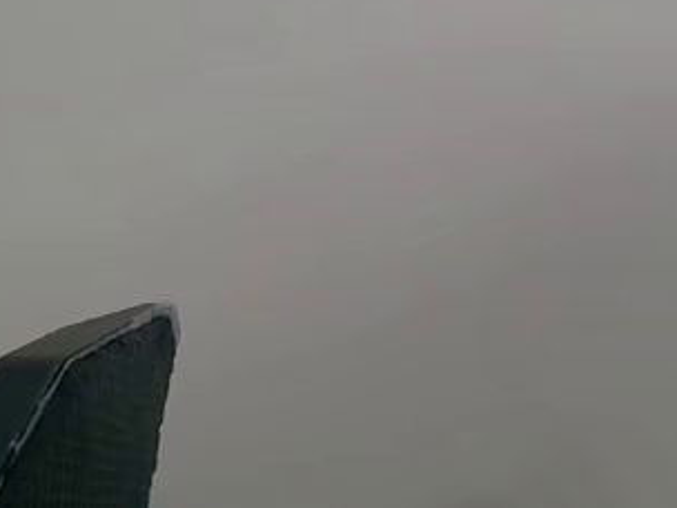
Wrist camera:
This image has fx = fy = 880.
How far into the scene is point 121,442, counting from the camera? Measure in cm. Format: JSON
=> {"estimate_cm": 8}
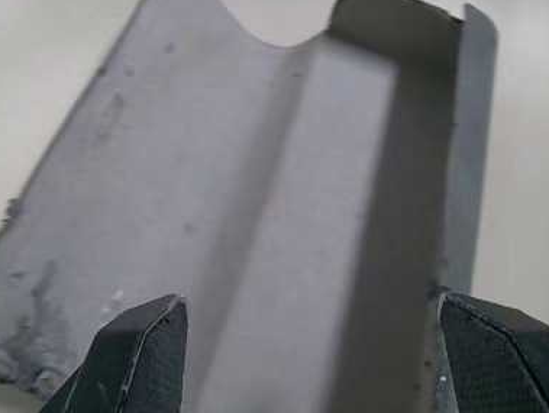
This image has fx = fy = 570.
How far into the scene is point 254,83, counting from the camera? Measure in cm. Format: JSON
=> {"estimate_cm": 21}
